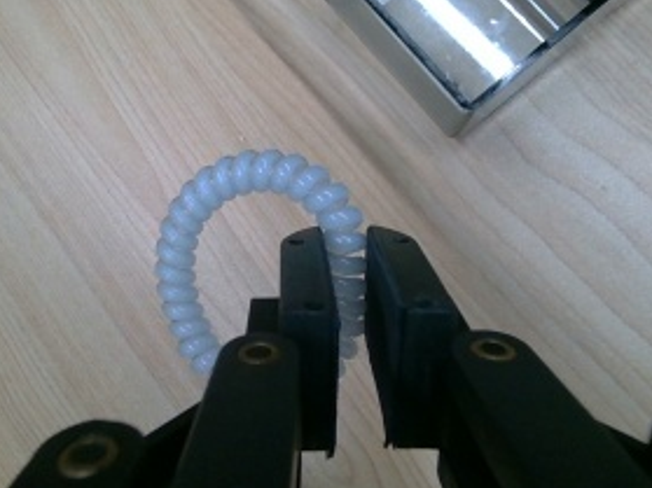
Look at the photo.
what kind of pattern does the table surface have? It has a light wood grain with streaks running diagonally across it.
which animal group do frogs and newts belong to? They're both amphibians.
Along the viewing direction, how far away is the point at (438, 124)? 17 cm
How far is the point at (260, 145) to the spot at (461, 33)? 8 cm
What's the range from the camera to the spot at (461, 33)? 17 cm
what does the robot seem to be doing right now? The gripper seems to be grasping one side of the coiled ring, either to pick it up or set it down.
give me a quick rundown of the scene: A black two-jaw gripper reaches in from the bottom, with its jaws on either side of a pale, coiled plastic ring. The surface underneath is light wood-look. A shiny, metallic-edged object is partly visible at the top right.
